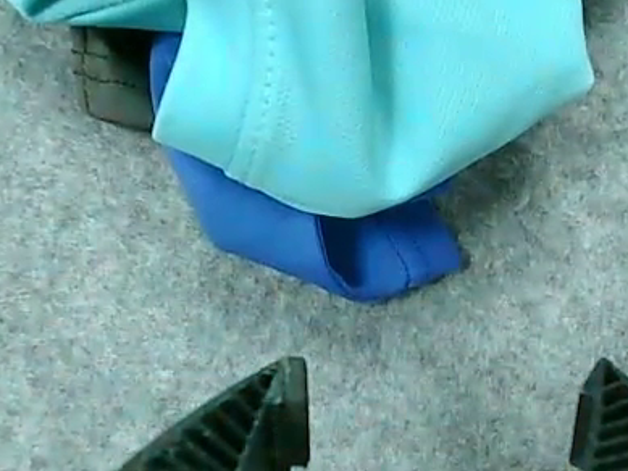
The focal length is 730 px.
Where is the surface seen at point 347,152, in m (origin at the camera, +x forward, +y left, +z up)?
(0.150, -0.007, 0.017)

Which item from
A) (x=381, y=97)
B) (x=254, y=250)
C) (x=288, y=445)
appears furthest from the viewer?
(x=254, y=250)

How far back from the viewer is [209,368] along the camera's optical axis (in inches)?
7.75

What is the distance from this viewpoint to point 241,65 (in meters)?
0.147

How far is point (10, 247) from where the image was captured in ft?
0.678

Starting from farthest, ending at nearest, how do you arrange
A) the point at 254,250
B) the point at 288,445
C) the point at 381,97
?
the point at 254,250, the point at 381,97, the point at 288,445

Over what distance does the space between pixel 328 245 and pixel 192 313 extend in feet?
0.139

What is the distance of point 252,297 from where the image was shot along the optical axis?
20.2 centimetres

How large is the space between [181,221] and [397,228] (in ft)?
0.199

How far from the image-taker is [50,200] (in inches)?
8.27

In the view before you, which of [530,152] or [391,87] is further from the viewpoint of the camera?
[530,152]

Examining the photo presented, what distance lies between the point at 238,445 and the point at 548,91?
0.341 ft

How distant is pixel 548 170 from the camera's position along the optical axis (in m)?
0.211

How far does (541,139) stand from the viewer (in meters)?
0.214

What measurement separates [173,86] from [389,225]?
0.071 m

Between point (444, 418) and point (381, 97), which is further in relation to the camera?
point (444, 418)

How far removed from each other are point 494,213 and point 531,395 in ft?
0.169

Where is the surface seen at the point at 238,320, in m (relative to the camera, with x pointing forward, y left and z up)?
(0.200, 0.021, -0.023)

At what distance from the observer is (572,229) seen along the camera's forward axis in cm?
20.6

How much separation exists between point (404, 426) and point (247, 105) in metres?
0.096

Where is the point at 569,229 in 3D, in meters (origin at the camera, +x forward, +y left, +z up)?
(0.206, -0.072, 0.002)

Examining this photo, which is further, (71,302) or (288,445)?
(71,302)

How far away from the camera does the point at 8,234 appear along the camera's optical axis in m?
0.208
